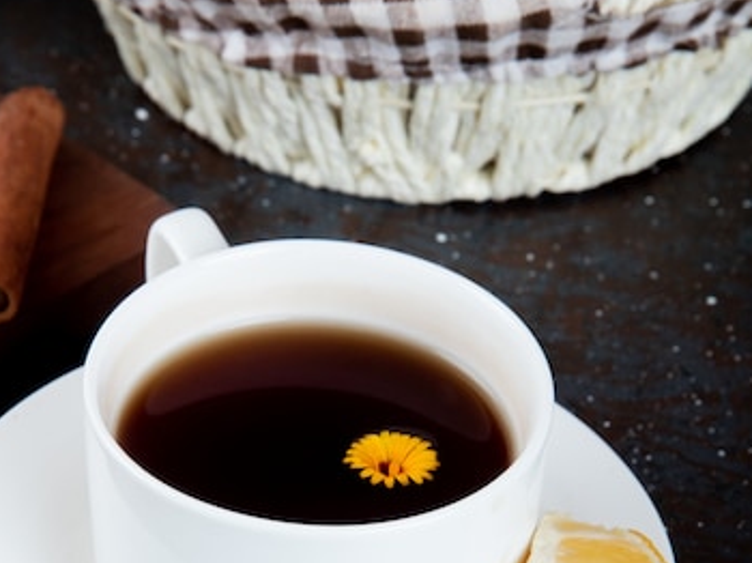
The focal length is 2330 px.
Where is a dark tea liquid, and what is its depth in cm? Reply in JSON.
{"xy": [310, 424], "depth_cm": 46.7}
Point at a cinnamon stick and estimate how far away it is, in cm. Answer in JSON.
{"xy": [5, 207], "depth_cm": 56.3}
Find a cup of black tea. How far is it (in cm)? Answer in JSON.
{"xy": [312, 467], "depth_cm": 45.5}
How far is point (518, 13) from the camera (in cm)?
55.9
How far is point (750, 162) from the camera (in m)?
0.670
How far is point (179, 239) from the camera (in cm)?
48.1
